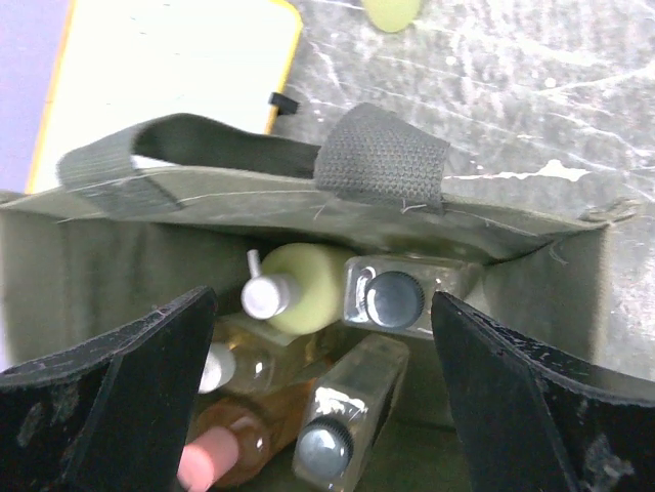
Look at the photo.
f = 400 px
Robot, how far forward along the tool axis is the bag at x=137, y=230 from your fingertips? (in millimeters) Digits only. 86
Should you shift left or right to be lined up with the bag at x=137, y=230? left
